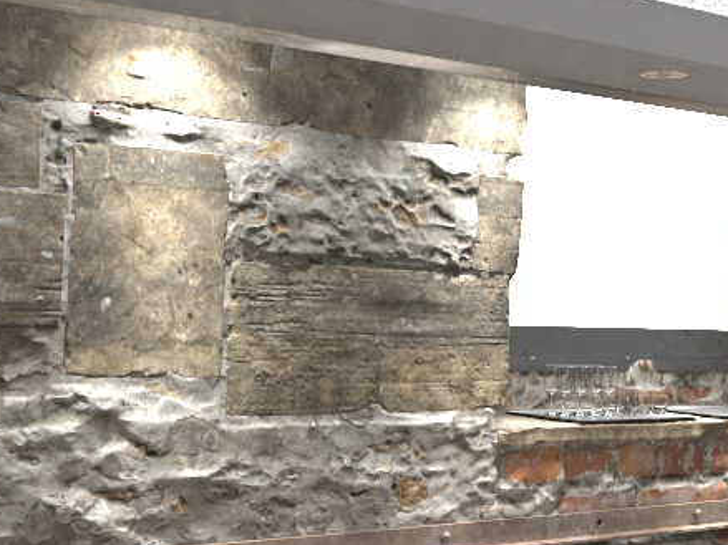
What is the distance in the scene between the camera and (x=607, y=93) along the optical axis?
1737 mm

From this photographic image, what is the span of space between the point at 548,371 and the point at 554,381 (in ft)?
0.10

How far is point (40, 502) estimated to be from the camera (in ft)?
9.47

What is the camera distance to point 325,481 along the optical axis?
330 cm

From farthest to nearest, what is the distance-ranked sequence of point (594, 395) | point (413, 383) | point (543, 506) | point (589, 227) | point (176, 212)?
1. point (589, 227)
2. point (594, 395)
3. point (543, 506)
4. point (413, 383)
5. point (176, 212)

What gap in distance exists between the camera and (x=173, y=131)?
307 cm

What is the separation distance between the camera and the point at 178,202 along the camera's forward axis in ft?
10.1

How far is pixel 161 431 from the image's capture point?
3059 millimetres

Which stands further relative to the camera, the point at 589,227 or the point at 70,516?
the point at 589,227

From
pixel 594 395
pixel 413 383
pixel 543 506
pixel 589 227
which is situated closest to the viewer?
pixel 413 383

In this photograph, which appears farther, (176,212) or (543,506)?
(543,506)

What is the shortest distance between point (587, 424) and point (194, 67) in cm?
142

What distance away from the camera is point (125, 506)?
3009mm

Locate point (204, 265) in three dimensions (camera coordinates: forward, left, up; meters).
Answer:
(3.12, 0.34, 0.01)

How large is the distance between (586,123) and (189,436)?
180 centimetres

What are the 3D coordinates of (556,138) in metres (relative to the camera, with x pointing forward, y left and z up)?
(4.28, -0.56, 0.39)

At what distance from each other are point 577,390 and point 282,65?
127 centimetres

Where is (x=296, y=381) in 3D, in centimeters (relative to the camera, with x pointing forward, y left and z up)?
(326, 15, -24)

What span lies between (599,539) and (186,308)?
4.28 ft

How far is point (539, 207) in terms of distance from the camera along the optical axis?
4.24 metres

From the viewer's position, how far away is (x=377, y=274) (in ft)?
11.1

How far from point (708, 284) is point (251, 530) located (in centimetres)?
207

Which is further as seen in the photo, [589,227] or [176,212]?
[589,227]
